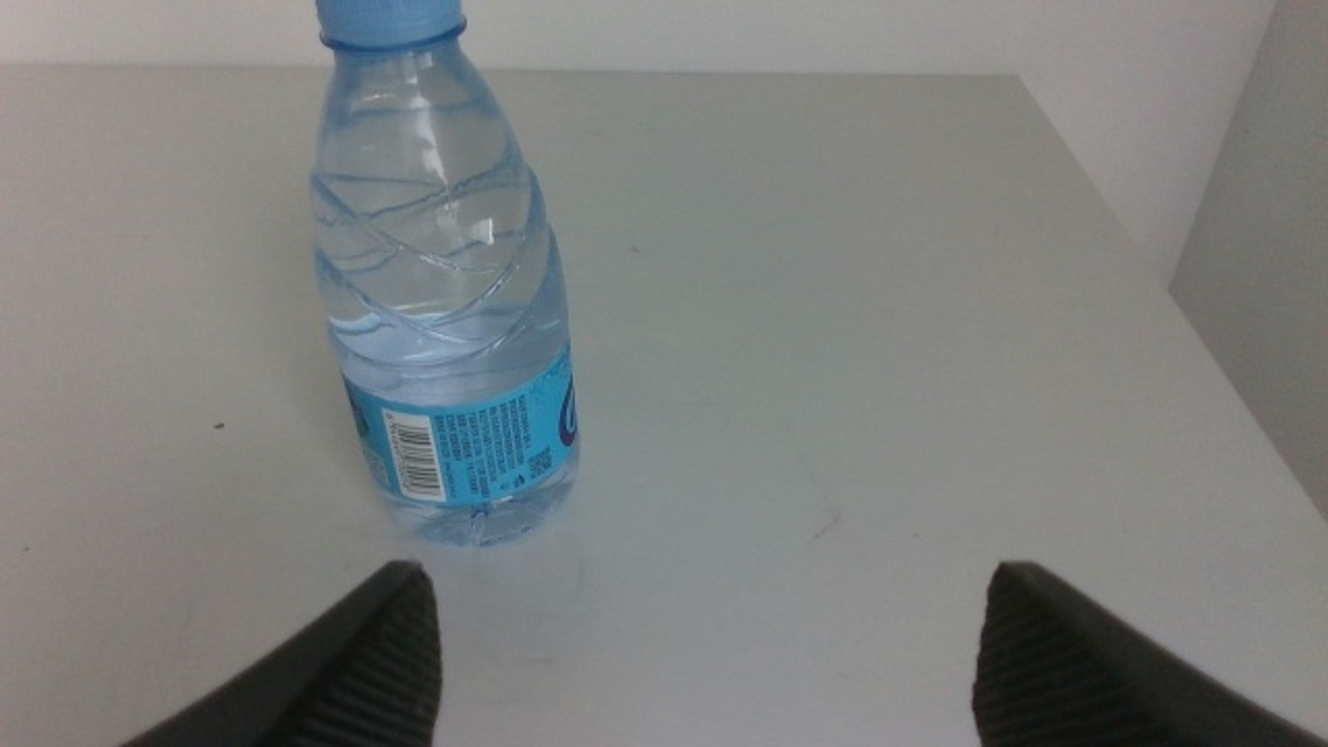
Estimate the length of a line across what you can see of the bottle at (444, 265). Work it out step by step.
Real size: about 6.2 cm
Edges: (320, 285), (556, 248)
Size in pixels = sqrt((556 - 320)^2 + (285 - 248)^2) = 239 px
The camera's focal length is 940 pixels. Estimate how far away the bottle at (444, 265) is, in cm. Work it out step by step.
Distance from the camera = focal length * real size / size in pixels = 940 * 6.2 / 239 = 24.4 cm
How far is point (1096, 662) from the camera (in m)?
0.09
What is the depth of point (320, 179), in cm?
22.6
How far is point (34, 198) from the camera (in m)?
0.47
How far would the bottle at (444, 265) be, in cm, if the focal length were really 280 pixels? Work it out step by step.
Distance from the camera = focal length * real size / size in pixels = 280 * 6.2 / 239 = 7.3 cm
